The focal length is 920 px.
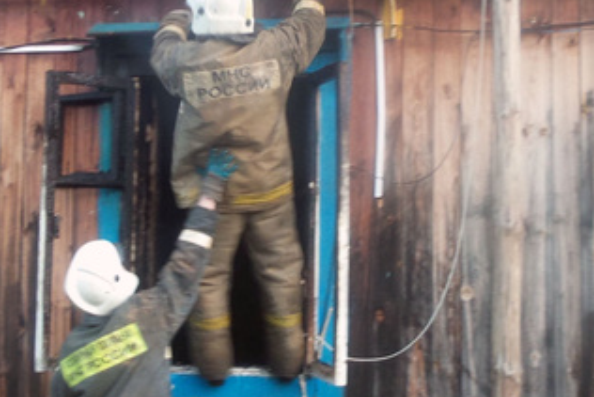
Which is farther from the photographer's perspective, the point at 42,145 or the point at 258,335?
the point at 258,335

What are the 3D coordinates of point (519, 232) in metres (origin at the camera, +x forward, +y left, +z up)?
(3.58, -0.86, -0.13)

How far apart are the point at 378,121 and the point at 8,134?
1967 mm

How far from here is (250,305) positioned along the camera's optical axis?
21.6 ft

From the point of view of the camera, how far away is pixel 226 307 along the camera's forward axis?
4478mm

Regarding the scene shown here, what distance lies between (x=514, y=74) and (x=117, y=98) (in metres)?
2.06

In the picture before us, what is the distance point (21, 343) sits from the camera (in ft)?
15.6

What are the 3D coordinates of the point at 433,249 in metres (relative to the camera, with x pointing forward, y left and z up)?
(4.51, -0.67, -0.25)

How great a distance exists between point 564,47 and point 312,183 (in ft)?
4.55

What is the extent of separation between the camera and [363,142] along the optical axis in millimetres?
4583

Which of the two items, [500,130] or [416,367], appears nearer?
[500,130]

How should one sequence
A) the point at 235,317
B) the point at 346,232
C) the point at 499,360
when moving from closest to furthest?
the point at 499,360, the point at 346,232, the point at 235,317

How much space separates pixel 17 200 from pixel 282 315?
157 cm

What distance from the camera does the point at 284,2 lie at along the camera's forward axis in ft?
15.5

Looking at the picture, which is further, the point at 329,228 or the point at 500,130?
the point at 329,228

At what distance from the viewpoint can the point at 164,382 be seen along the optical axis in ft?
12.9

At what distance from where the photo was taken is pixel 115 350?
378 cm

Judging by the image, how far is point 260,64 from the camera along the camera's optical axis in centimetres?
414

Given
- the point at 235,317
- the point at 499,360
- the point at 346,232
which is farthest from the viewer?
the point at 235,317

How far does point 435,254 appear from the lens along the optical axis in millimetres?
4506

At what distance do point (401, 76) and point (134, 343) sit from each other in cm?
188

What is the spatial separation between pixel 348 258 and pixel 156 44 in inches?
53.4

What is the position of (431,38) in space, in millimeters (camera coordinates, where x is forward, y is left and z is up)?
(4607, -666, 791)
